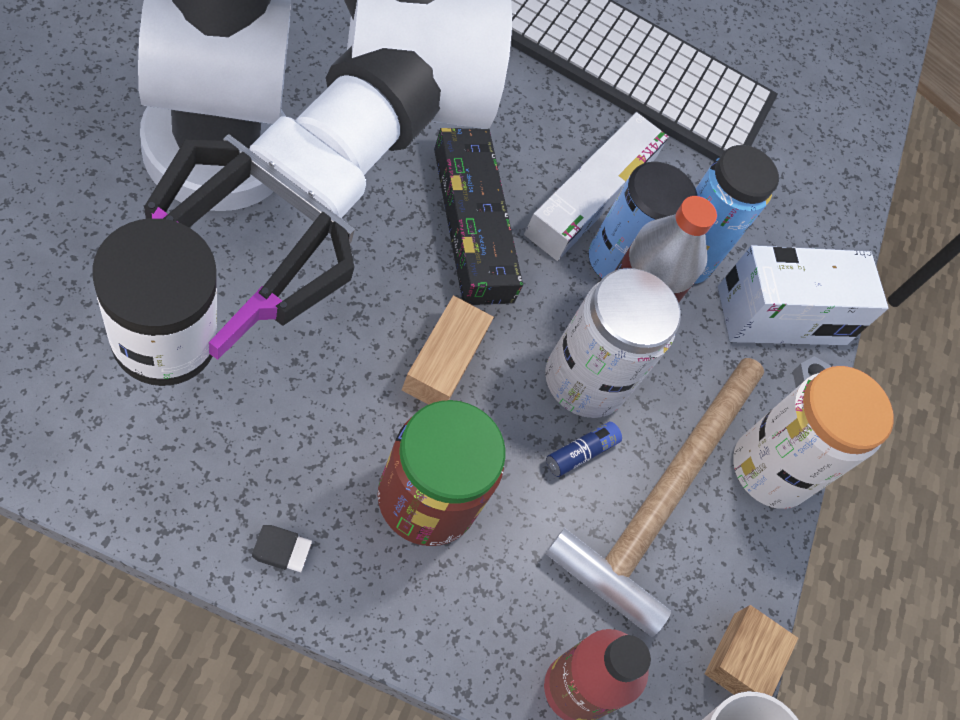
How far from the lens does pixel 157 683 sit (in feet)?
5.081

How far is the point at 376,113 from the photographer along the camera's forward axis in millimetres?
731

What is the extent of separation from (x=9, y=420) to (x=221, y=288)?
0.206 m

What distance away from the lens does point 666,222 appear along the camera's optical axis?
0.861m

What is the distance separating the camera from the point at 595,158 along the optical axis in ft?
3.404

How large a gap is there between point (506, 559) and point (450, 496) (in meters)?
0.134

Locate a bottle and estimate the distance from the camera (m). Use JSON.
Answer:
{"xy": [597, 675], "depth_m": 0.738}

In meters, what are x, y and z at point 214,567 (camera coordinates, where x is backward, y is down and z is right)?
(-0.811, 0.162, -0.207)

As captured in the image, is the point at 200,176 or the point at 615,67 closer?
the point at 200,176

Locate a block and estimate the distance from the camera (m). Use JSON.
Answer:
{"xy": [751, 653], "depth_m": 0.845}

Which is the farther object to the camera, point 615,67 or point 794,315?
point 615,67

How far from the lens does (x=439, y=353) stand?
2.967ft

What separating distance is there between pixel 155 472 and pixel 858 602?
56.68 inches

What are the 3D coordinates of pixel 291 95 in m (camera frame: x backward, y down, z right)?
(-1.036, -0.263, -0.188)

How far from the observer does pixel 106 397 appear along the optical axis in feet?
2.800

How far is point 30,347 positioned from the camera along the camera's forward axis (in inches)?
33.79

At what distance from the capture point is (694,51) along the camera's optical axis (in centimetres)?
117.0

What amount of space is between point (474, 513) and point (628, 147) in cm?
44.5

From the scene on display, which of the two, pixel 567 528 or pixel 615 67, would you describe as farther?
pixel 615 67
